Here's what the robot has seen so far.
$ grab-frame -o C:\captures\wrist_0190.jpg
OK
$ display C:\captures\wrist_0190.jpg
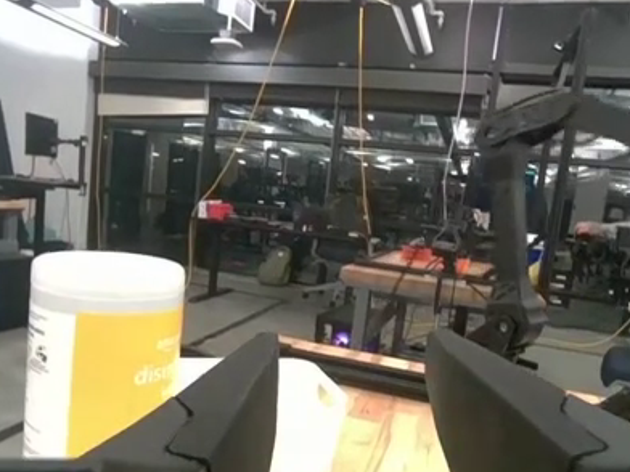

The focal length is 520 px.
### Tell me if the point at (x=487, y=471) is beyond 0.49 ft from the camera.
no

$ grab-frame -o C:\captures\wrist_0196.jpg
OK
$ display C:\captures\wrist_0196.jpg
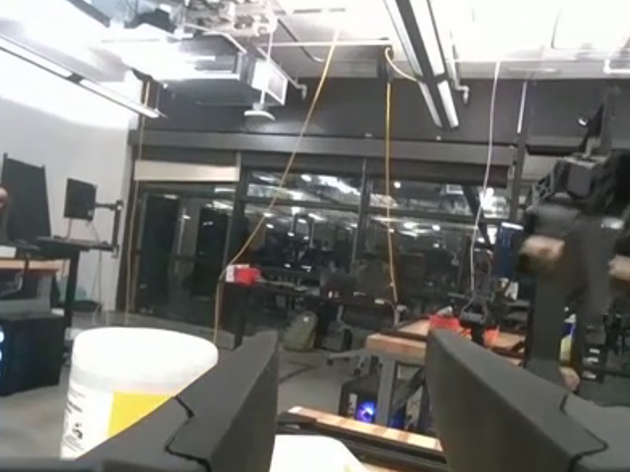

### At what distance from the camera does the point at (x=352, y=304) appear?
approx. 14.6 ft

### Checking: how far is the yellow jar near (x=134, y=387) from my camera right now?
approx. 1.1 ft

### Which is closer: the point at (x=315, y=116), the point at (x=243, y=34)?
the point at (x=243, y=34)

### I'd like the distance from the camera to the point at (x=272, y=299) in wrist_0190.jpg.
approx. 16.4 ft

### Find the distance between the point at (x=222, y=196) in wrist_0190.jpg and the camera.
approx. 17.0 ft

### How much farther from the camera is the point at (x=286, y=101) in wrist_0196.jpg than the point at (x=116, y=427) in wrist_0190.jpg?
16.8 ft

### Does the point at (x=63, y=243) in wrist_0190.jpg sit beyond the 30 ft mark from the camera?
no

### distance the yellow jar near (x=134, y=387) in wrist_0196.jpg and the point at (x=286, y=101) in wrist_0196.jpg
approx. 17.5 ft

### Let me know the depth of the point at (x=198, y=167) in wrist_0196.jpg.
approx. 18.4 ft

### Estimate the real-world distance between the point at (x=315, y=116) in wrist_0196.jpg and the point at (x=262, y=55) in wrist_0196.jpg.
approx. 2.6 ft

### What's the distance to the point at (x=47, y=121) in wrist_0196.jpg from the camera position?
approx. 16.0 ft

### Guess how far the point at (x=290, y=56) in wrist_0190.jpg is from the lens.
approx. 16.7 ft

